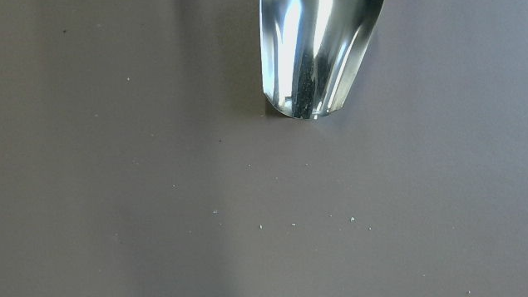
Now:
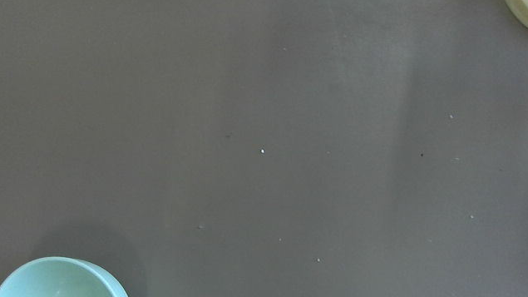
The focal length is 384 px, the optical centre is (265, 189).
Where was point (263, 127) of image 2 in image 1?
out of view
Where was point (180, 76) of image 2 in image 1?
out of view
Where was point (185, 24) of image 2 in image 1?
out of view
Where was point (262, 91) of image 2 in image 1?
out of view
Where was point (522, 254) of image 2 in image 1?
[224, 97]
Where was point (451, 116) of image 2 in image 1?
out of view
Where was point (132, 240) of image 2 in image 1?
out of view
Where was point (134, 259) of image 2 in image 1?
out of view
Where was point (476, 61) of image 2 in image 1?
out of view
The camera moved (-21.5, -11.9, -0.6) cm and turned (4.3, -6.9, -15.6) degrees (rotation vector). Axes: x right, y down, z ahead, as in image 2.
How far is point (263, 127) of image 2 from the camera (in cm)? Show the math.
In image 1: out of view, so can't triangulate
Depth ≈ 38.6 cm
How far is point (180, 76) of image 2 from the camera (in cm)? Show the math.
In image 1: out of view, so can't triangulate
Depth ≈ 40.3 cm
